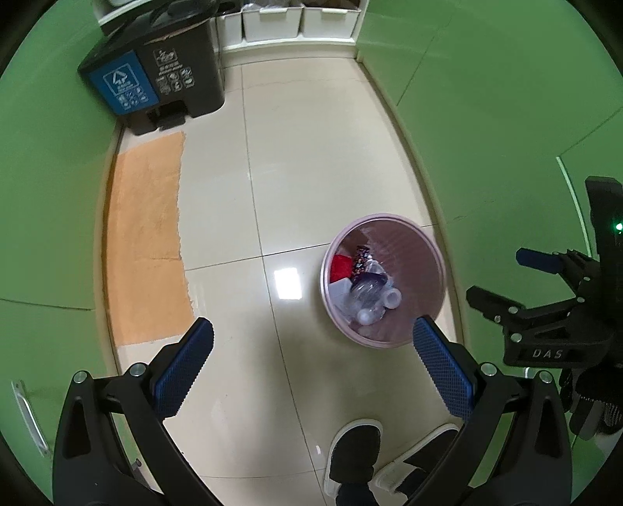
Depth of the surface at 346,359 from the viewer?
20.0 inches.
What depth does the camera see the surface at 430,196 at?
23.4 inches.
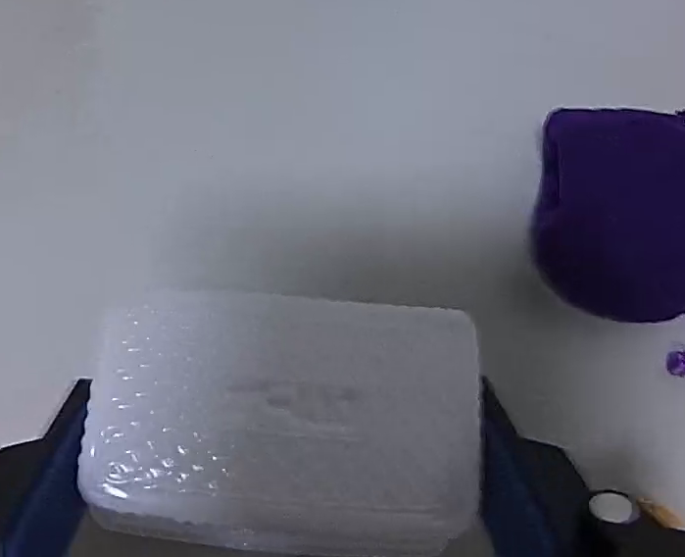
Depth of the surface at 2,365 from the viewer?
4.9 inches.
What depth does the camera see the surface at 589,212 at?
5.5 inches.
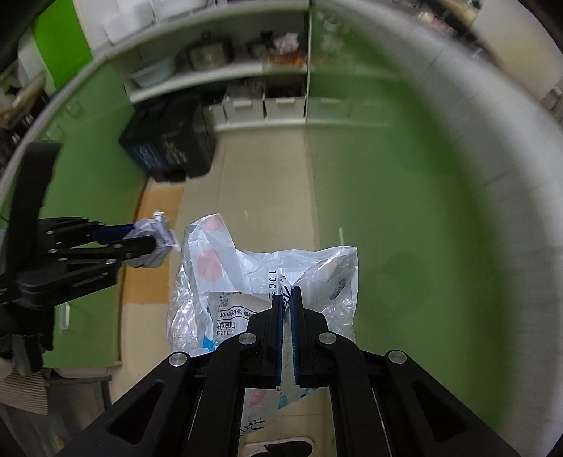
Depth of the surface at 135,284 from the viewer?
33.6 inches.
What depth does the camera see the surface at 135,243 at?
6.6 inches.
